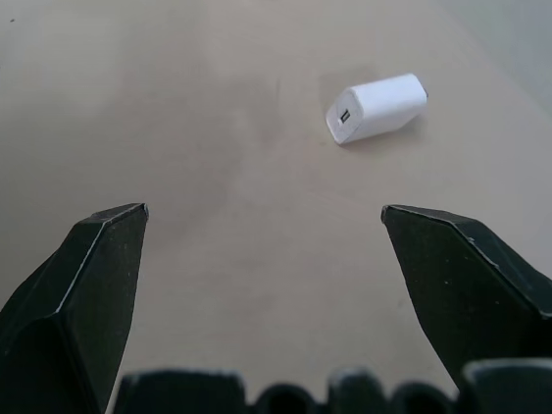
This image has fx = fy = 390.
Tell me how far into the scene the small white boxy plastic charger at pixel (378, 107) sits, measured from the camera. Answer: About 22.4 centimeters.
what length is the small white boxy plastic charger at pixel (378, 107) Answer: About 6.1 centimeters.
